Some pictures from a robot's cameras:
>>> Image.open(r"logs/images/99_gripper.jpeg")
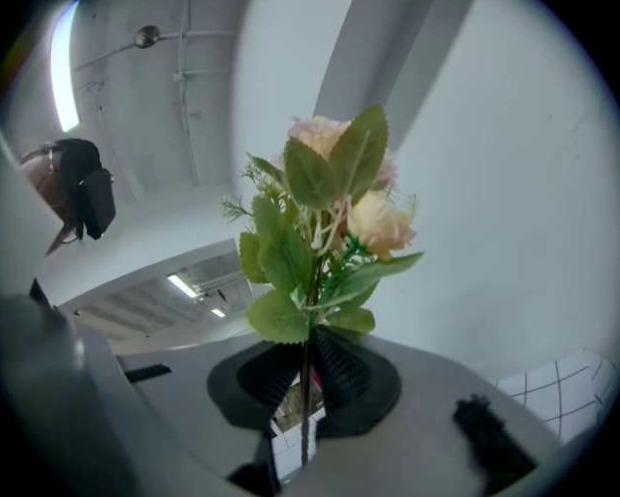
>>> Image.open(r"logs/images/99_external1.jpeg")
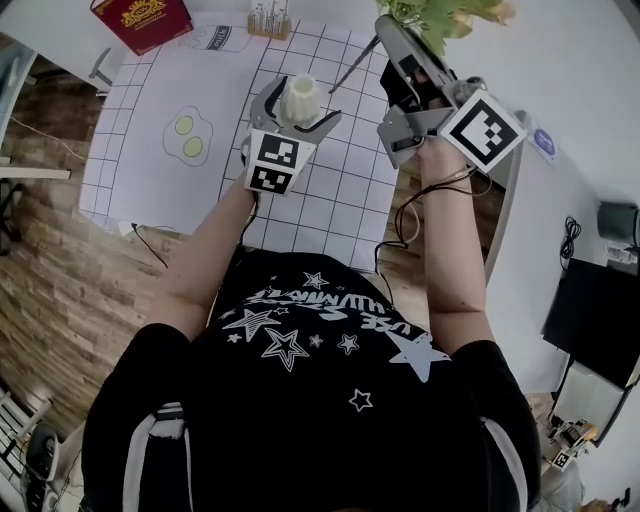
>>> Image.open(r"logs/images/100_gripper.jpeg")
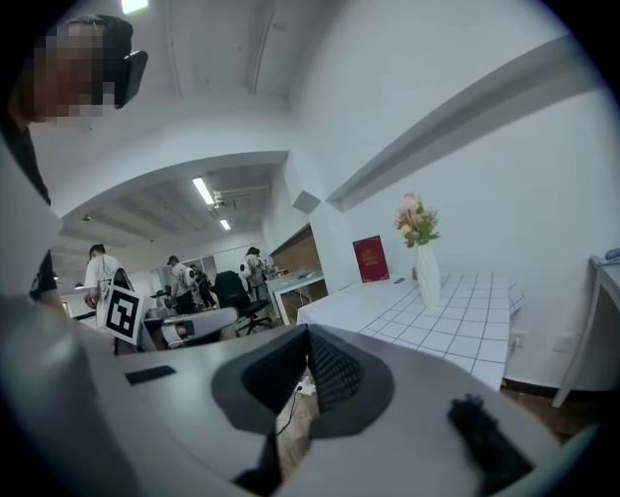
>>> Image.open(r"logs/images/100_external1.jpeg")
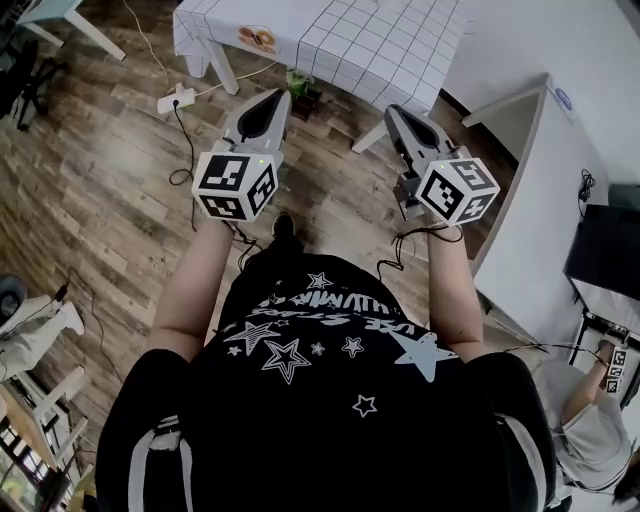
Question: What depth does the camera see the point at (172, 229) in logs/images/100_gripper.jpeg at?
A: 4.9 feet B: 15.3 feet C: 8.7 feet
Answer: B

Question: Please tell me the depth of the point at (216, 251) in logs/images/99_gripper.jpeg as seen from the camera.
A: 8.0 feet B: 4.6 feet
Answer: B

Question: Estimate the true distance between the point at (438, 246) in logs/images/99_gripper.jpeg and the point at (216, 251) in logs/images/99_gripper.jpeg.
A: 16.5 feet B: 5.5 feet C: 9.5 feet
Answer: B

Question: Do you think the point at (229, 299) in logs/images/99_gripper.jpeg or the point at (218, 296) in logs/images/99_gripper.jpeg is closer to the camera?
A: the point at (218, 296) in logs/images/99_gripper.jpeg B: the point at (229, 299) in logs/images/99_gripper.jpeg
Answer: A

